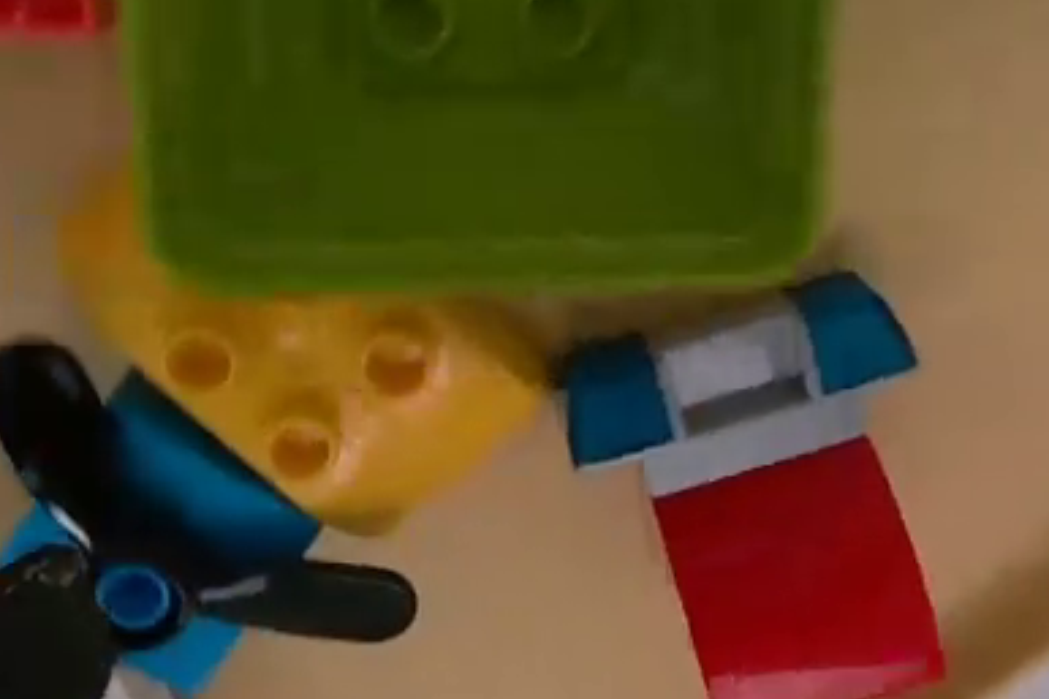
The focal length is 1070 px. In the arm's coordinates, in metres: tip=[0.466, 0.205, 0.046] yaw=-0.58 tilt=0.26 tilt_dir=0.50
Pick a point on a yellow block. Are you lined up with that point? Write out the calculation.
Yellow block: pixel (357, 398)
Going straight down, the gripper lands at: (556, 388)
Gap right in the picture: about -0.026 m
Gap up in the picture: about 0.003 m
Picture right, in the arm's axes = (cos(yaw), sin(yaw)) = (cos(-0.58), sin(-0.58)) = (0.836, -0.548)
Picture up, in the arm's axes = (-sin(yaw), cos(yaw)) = (0.548, 0.836)
Move = gap right * picture right + gap up * picture up = -0.026 * (0.836, -0.548) + 0.003 * (0.548, 0.836) = (-0.020, 0.017) m
Target = tip + move = (0.466, 0.205) + (-0.020, 0.017) = (0.446, 0.222) m
Length of the move = sqrt((-0.020)^2 + 0.017^2) = 0.026 m
Lined up (within 0.02 m)? 0.026 >= 0.02, so no
